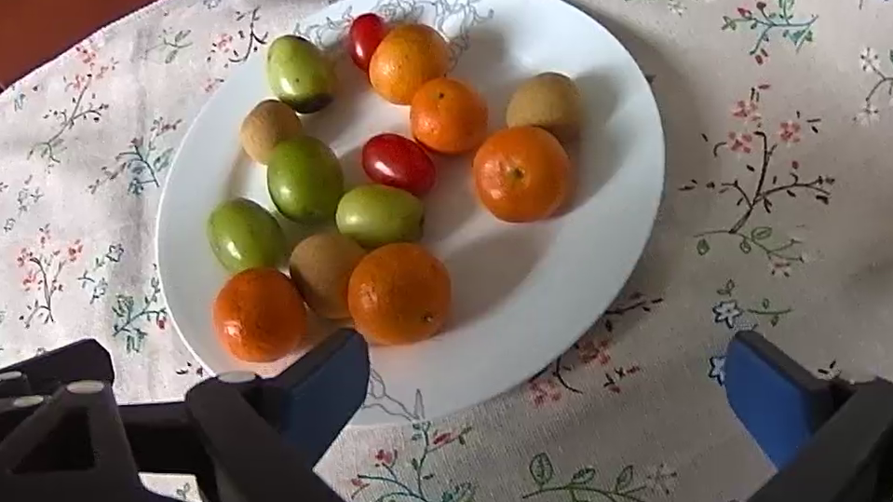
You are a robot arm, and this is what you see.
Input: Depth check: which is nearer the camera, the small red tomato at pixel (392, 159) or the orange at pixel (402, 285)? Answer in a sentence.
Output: Measured from the camera, the closer of the small red tomato at pixel (392, 159) and the orange at pixel (402, 285) is the orange.
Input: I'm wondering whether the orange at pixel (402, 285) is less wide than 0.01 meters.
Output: No.
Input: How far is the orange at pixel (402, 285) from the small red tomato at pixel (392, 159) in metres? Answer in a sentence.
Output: The straight-line distance between the orange at pixel (402, 285) and the small red tomato at pixel (392, 159) is 0.060 meters.
